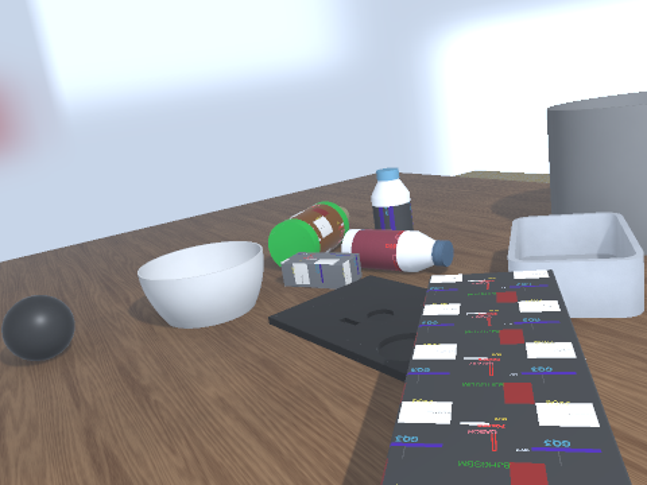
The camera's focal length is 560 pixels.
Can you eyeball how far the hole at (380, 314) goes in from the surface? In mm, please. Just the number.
4

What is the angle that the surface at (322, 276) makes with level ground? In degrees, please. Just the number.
90

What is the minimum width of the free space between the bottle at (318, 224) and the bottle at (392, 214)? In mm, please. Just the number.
48

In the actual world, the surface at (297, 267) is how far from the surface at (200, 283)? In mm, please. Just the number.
141

